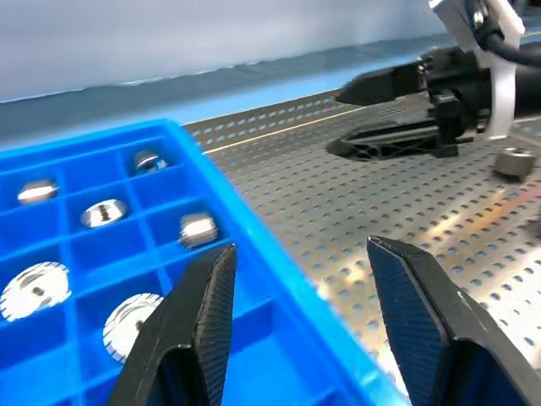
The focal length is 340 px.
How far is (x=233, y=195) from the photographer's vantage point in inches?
8.46

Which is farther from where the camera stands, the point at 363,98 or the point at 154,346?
the point at 363,98

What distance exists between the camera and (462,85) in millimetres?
196

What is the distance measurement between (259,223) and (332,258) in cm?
10.3

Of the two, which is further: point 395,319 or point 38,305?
point 38,305

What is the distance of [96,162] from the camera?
28.3 cm

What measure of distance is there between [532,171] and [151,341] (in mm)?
447

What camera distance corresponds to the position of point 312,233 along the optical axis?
0.950 ft

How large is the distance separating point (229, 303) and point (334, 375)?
75 mm

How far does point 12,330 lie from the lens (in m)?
0.18

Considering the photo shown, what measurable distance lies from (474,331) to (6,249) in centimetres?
28.3

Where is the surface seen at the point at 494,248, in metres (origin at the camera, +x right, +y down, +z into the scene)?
(0.190, 0.035, 0.277)

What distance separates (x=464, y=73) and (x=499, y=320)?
16.7cm

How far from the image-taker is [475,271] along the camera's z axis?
25.8 centimetres

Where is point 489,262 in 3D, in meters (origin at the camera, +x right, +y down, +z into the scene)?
(0.177, 0.045, 0.264)

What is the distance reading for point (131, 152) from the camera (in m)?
0.30

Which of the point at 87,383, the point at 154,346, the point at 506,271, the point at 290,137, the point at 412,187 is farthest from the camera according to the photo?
the point at 290,137

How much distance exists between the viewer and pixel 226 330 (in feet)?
0.28

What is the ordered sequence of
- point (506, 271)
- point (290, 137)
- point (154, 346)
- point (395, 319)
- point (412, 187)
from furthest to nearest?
1. point (290, 137)
2. point (412, 187)
3. point (506, 271)
4. point (395, 319)
5. point (154, 346)

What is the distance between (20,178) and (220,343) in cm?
27.8

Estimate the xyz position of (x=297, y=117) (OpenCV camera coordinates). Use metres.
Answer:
(0.041, -0.132, 0.487)

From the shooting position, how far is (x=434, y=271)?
0.07 metres

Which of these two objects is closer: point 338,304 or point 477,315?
point 477,315
